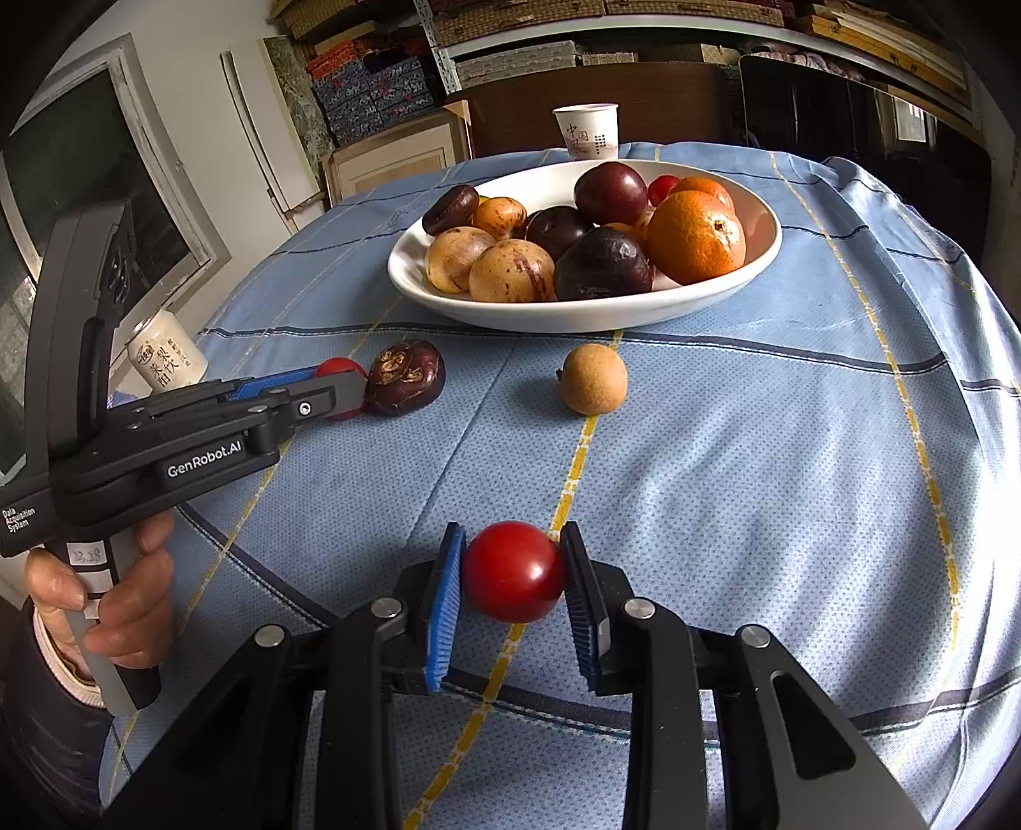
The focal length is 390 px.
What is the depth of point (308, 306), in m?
0.310
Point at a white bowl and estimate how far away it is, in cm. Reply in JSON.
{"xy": [540, 188], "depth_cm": 30.1}
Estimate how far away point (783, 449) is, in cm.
12.8
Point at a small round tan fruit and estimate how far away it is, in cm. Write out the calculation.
Location: (593, 376)
Opposite edges: (589, 343), (596, 414)
Size in pixels = √((596 − 589)² + (414 − 343)²) = 71 px
Physical size ≈ 2.8 cm
Distance from the camera = focal length × physical size / size in pixels = 390 × 2.8 / 71 = 15.4 cm
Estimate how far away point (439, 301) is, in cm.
17.2
